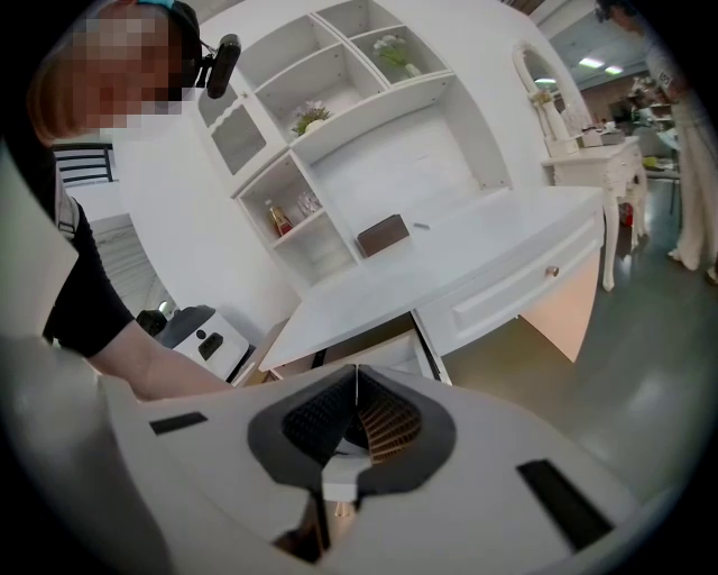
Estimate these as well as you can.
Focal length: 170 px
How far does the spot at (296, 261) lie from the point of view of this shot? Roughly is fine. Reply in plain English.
The spot at (296, 261) has a depth from the camera of 29 in.
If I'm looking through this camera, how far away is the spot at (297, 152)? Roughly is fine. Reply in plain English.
The photo places the spot at (297, 152) at a depth of 20 in.
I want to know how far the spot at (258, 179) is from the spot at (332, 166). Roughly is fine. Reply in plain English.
Going straight from the spot at (258, 179) to the spot at (332, 166) covers 14 in.
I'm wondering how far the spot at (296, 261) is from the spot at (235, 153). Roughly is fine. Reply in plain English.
The segment joining the spot at (235, 153) and the spot at (296, 261) has a length of 20 in.
